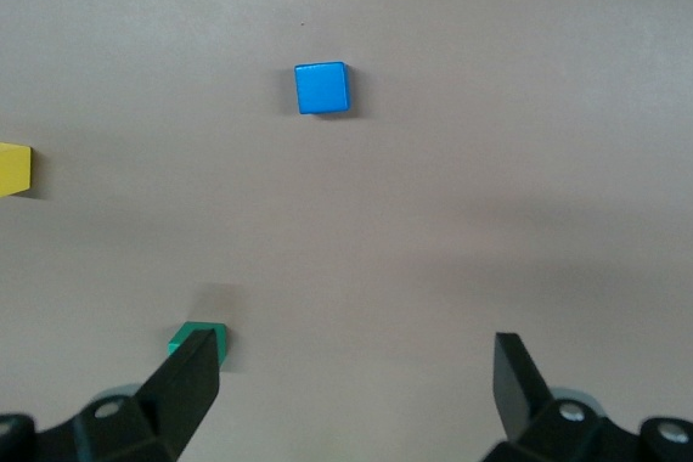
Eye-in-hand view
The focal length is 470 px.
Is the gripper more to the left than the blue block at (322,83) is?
no
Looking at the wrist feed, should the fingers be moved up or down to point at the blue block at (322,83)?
up
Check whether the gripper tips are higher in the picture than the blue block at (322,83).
no
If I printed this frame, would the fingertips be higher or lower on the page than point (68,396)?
higher
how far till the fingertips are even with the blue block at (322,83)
32.7cm
